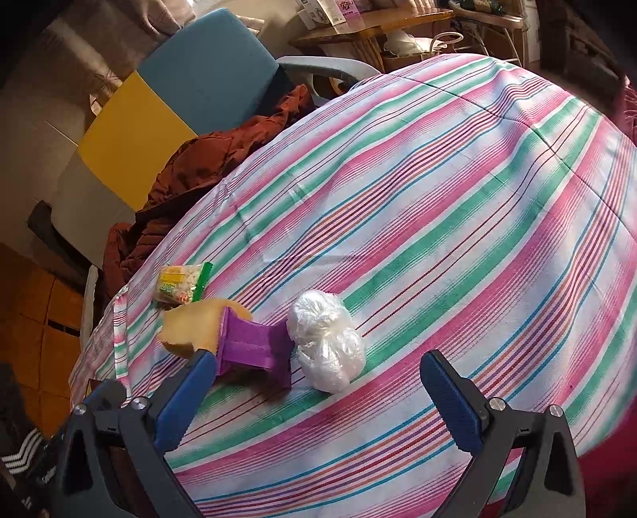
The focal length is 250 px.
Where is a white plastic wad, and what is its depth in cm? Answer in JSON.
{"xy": [327, 345], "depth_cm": 14.7}
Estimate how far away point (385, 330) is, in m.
0.167
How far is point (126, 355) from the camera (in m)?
0.320
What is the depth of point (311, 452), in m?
0.150
